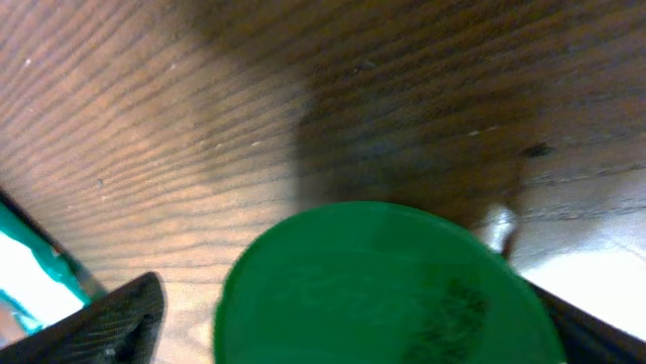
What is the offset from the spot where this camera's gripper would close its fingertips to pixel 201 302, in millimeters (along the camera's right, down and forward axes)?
(-60, 27, 70)

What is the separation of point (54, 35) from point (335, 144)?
0.10 m

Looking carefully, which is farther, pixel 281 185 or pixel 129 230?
pixel 129 230

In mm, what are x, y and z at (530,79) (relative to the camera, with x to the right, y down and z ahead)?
(42, -20, 65)

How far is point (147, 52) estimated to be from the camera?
0.09 metres

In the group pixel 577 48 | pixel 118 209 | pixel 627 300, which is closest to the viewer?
pixel 577 48

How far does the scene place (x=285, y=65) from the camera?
8.1cm

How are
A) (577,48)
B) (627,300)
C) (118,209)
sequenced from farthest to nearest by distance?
(118,209) → (627,300) → (577,48)

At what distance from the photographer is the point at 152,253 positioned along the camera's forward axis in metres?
0.15

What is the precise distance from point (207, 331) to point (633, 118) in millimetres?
195

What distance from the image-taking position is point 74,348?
0.06 metres

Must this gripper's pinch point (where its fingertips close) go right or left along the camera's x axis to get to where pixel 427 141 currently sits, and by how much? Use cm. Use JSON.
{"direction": "right", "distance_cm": 2.6}

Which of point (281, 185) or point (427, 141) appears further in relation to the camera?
point (281, 185)

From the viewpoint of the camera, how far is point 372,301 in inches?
2.65

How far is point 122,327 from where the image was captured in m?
0.08

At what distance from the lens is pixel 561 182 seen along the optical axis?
74mm

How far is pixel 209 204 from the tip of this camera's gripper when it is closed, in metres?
0.06

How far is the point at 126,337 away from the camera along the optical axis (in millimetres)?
80

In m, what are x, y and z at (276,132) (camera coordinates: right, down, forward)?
(-0.012, -0.013, 0.093)

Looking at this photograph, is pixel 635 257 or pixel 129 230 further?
pixel 129 230

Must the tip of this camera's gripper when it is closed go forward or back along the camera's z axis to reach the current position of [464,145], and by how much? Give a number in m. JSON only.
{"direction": "back", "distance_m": 0.018}

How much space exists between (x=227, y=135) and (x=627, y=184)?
0.328ft

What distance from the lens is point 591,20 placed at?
57mm

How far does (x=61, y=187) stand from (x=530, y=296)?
0.19 meters

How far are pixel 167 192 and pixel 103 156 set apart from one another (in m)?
0.03

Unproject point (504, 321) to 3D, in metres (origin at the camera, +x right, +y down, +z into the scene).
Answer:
(0.037, 0.028, 0.065)

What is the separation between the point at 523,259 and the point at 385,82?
61mm
